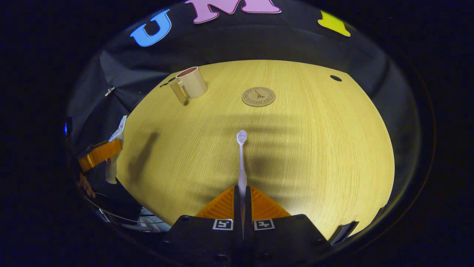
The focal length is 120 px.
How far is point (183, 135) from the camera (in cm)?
26.7
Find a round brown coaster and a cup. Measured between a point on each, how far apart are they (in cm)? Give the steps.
Round brown coaster: at (259, 96), depth ~ 28.9 cm
Cup: at (188, 85), depth ~ 29.9 cm
Gap in the image plane ~ 20.7 cm
Depth gap = 29.9 - 28.9 = 1.0 cm
Total distance = sqrt(gap in the image plane**2 + depth gap**2) = sqrt(20.7**2 + 1.0**2) = 20.7 cm
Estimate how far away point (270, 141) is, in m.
0.218
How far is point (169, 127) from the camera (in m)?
0.296
